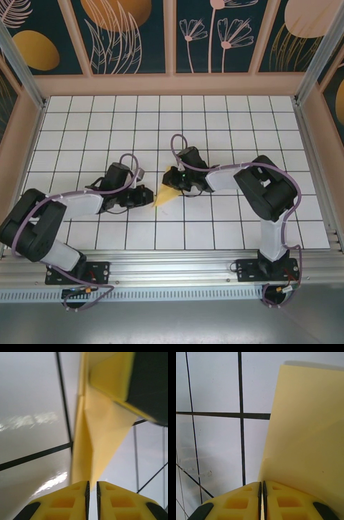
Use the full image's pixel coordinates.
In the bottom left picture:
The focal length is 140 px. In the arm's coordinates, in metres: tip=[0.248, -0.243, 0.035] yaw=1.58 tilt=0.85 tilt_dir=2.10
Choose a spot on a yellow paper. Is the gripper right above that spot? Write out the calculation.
Yellow paper: at (97, 432)
Going straight down, the gripper lands at: (68, 476)
Gap right in the picture ≈ 0.033 m
Gap up in the picture ≈ 0.035 m
Picture right, in the arm's axes = (cos(yaw), sin(yaw)) = (cos(1.58), sin(1.58)) = (-0.009, 1.000)
Picture up, in the arm's axes = (-sin(yaw), cos(yaw)) = (-1.000, -0.009)
Move = gap right * picture right + gap up * picture up = 0.033 * (-0.009, 1.000) + 0.035 * (-1.000, -0.009) = (-0.035, 0.033) m
New position = tip + move = (0.248, -0.243) + (-0.035, 0.033) = (0.213, -0.210) m
Distance to move = sqrt((-0.035)^2 + 0.033^2) = 0.048 m
Lined up (within 0.02 m)? 0.048 >= 0.02, so no
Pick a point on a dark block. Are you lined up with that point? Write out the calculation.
Dark block: at (165, 383)
Going straight down, the gripper lands at: (68, 476)
Gap right in the picture ≈ 0.030 m
Gap up in the picture ≈ 0.067 m
Picture right, in the arm's axes = (cos(yaw), sin(yaw)) = (cos(1.58), sin(1.58)) = (-0.009, 1.000)
Picture up, in the arm's axes = (-sin(yaw), cos(yaw)) = (-1.000, -0.009)
Move = gap right * picture right + gap up * picture up = 0.030 * (-0.009, 1.000) + 0.067 * (-1.000, -0.009) = (-0.067, 0.029) m
New position = tip + move = (0.248, -0.243) + (-0.067, 0.029) = (0.181, -0.214) m
Distance to move = sqrt((-0.067)^2 + 0.029^2) = 0.073 m
Lined up (within 0.02 m)? 0.073 >= 0.02, so no
